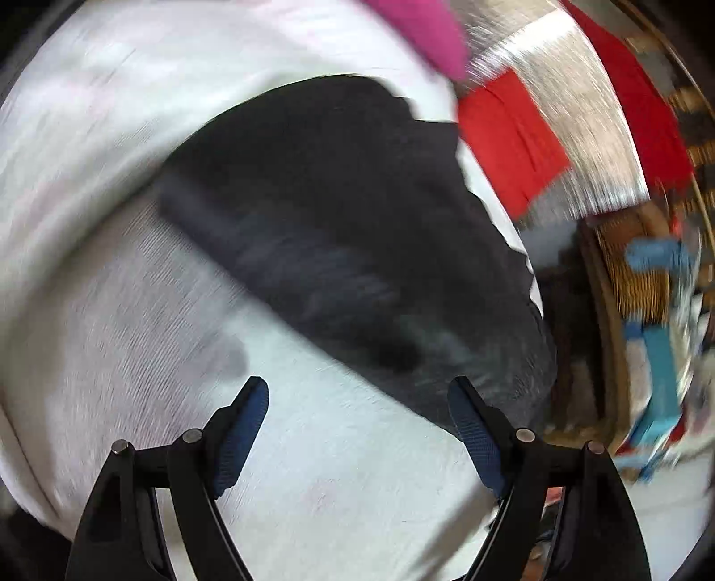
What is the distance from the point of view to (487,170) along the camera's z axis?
2.041 feet

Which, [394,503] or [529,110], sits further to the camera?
[529,110]

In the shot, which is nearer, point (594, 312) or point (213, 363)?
point (213, 363)

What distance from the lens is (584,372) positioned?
2.325 feet

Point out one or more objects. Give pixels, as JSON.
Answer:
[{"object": "black garment", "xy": [349, 233]}, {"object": "white cover", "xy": [112, 134]}]

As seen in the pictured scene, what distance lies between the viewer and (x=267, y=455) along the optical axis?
4.52 inches

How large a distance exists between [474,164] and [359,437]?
62.1 cm

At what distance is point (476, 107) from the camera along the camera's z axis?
561 millimetres

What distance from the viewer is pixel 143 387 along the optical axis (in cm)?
8.4

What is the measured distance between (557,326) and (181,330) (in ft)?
3.990

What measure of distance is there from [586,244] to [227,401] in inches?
44.58

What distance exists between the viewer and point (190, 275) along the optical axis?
0.110m

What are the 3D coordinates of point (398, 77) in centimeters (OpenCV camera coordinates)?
(7.0, -39.5, 34.4)

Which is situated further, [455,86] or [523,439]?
[455,86]

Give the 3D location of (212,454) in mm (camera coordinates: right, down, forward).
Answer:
(-40, 41, 61)

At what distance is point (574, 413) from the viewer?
0.637 meters

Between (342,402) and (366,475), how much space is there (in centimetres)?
5.3

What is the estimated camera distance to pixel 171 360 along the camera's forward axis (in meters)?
0.095
